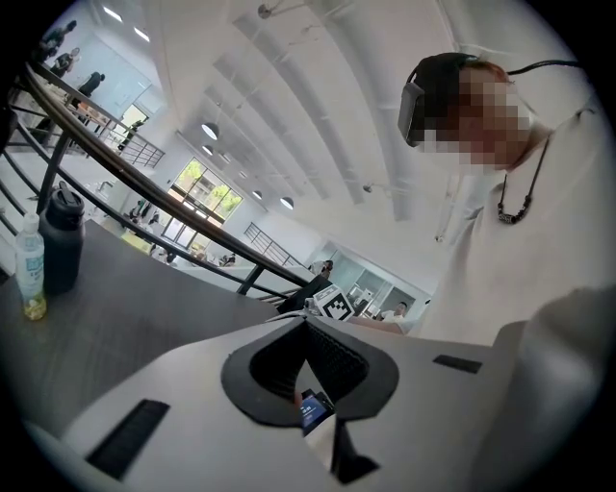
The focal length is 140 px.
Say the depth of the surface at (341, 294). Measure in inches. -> 11.5 inches
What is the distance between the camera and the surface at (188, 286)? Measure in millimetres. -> 517 millimetres
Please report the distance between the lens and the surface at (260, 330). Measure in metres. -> 0.080 metres
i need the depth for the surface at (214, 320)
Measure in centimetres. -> 48.0 centimetres
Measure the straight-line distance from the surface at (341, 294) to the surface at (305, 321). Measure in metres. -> 0.214 metres
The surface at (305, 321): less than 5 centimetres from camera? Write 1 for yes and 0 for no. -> 0
